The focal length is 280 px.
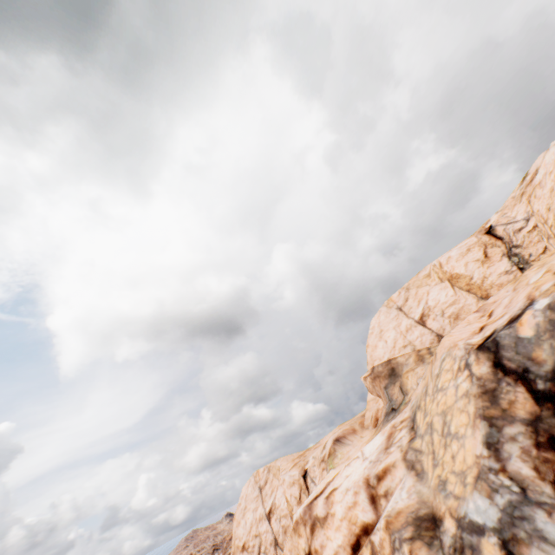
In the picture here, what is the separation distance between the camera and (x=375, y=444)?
16703 millimetres

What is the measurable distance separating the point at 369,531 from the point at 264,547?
1576 inches

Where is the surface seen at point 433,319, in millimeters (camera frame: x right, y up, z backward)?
(18897, -5106, -33688)

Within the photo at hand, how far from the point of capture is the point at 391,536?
11.9 meters

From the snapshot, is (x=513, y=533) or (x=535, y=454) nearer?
(x=513, y=533)

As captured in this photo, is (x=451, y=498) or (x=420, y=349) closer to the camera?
(x=451, y=498)

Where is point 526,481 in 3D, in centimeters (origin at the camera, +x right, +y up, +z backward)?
(797, -653, -887)

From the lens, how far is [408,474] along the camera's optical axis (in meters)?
13.2

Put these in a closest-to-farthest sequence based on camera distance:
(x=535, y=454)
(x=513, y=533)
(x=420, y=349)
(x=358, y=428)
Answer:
(x=513, y=533), (x=535, y=454), (x=420, y=349), (x=358, y=428)

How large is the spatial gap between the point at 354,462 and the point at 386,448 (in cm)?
239

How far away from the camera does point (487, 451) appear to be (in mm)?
10031

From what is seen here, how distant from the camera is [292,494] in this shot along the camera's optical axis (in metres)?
38.2

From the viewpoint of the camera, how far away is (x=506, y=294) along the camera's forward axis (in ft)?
49.3

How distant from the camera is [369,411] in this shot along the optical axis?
36219mm

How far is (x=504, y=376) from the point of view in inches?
440

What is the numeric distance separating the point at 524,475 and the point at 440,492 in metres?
3.63

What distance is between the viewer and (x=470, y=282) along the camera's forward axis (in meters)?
28.7

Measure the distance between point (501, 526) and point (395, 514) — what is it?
4.81 m

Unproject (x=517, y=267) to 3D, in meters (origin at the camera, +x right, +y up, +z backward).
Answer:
(21.21, 0.88, -24.55)

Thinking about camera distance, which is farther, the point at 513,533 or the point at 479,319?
the point at 479,319

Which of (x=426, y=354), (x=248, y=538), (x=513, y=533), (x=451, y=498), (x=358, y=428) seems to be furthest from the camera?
(x=248, y=538)

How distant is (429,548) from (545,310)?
10185 mm

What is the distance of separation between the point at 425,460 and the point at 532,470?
16.1ft
